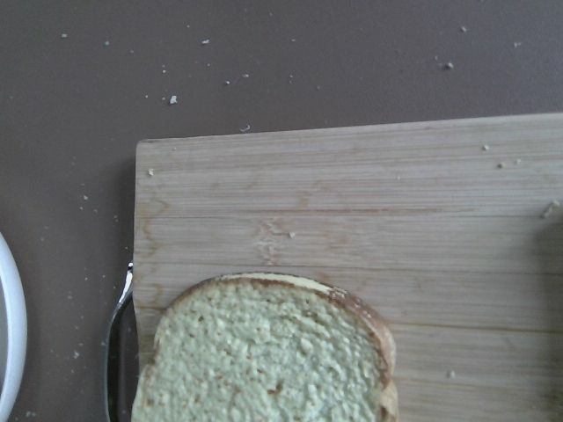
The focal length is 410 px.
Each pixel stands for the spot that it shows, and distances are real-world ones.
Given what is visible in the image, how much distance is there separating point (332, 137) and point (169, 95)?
0.339 ft

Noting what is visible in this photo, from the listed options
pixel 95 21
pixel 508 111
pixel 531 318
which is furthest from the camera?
pixel 95 21

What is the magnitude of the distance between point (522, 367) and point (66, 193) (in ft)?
0.821

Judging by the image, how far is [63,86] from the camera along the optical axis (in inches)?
9.86

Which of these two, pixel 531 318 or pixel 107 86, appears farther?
pixel 107 86

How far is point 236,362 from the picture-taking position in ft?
0.556

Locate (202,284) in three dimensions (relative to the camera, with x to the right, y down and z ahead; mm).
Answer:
(-35, 32, 176)

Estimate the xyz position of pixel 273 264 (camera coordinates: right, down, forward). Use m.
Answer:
(-0.004, 0.025, 0.188)

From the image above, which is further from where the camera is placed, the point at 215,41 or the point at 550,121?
the point at 215,41

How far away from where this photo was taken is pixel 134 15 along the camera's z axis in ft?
0.792

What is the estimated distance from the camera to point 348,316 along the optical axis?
0.529 feet

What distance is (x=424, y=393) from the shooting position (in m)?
0.168

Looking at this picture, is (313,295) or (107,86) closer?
(313,295)

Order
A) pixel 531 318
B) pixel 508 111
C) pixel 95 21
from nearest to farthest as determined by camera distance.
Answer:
pixel 531 318 → pixel 508 111 → pixel 95 21

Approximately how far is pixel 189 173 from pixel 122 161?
58mm

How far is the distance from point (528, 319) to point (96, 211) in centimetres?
22.4

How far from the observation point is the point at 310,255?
0.183m

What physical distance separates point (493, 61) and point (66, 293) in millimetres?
259

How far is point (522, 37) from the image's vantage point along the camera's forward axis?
185 mm

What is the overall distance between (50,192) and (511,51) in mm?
261

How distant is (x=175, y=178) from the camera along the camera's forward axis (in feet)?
0.671

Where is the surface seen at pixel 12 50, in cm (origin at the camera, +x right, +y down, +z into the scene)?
(-17.6, -10.4, 26.4)

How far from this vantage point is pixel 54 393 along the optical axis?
0.774ft
